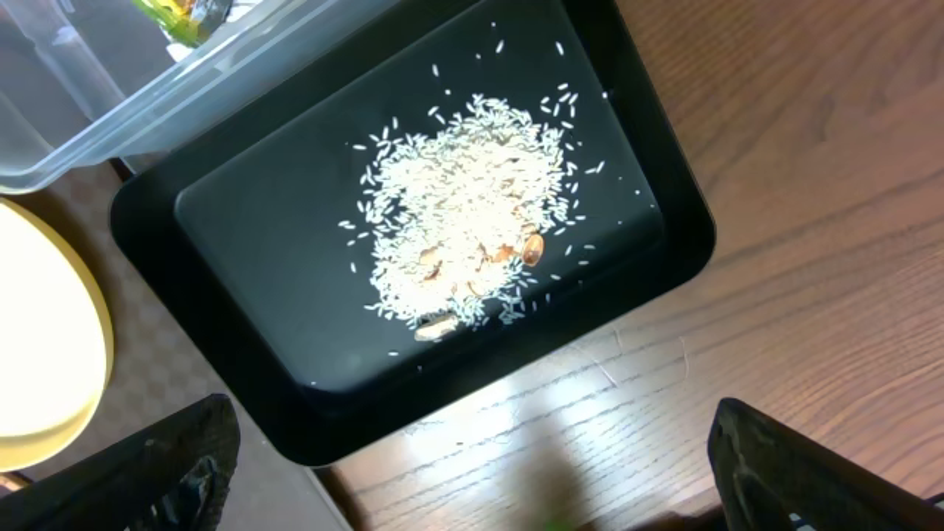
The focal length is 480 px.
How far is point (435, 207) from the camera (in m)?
0.274
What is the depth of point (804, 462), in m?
0.070
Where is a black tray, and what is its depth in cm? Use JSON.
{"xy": [230, 238], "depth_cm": 28.1}
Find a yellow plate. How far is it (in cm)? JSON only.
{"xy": [56, 339], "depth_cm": 29.7}
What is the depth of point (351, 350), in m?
0.300
